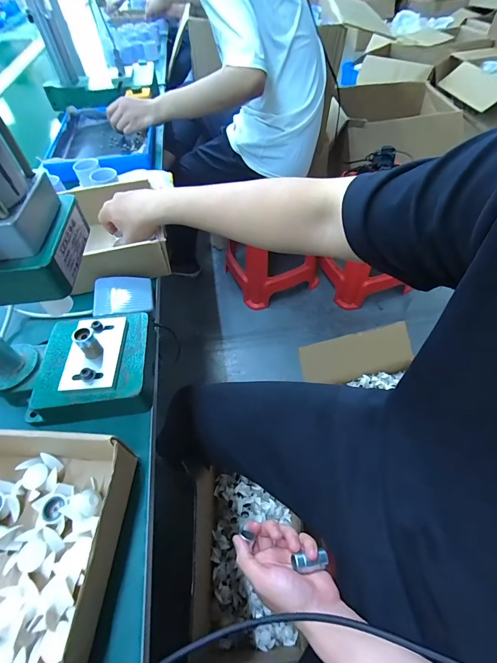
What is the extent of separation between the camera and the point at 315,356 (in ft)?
3.569

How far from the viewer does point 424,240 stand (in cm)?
27.3

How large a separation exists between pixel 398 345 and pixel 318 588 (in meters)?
0.863

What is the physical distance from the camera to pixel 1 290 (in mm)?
233

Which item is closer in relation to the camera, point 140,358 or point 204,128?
point 140,358

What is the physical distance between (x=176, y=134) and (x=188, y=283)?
0.593m

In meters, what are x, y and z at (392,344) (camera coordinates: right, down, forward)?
(0.485, 0.042, 1.077)

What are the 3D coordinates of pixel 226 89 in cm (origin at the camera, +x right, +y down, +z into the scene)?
(-5.1, -56.9, 75.5)

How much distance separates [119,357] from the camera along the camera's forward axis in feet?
1.260

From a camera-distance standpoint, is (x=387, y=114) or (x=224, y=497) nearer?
(x=224, y=497)

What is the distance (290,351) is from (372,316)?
0.393 m

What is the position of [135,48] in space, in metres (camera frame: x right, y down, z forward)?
(-0.428, -1.075, 1.215)

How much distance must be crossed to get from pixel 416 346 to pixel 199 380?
78.3 cm

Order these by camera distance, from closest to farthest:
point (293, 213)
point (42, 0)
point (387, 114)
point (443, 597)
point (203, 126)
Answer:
point (443, 597), point (293, 213), point (42, 0), point (203, 126), point (387, 114)

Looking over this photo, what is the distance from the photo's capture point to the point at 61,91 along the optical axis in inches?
36.28

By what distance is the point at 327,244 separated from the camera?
0.389 meters

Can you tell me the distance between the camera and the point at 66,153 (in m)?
0.777

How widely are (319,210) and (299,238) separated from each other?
0.041m

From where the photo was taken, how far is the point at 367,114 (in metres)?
1.717

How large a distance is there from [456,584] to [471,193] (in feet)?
1.060

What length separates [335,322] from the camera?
137.0cm

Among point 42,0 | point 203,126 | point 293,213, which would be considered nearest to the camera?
point 293,213

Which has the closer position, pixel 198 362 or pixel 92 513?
pixel 92 513
